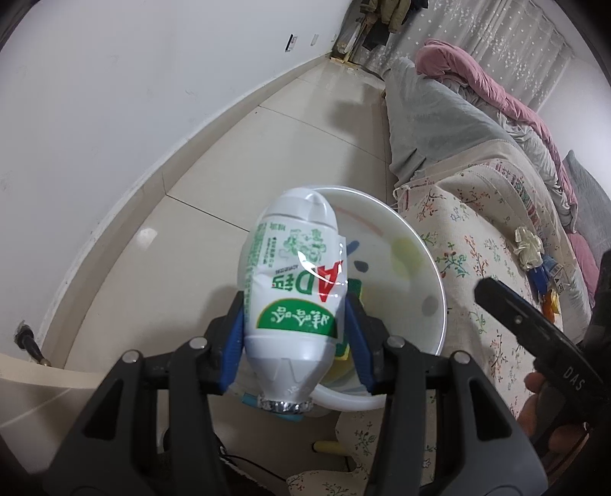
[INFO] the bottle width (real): 5 cm.
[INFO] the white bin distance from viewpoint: 21 cm.
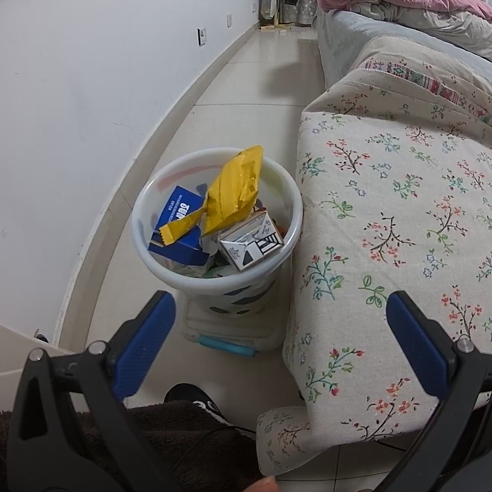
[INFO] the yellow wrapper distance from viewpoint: 24 cm.
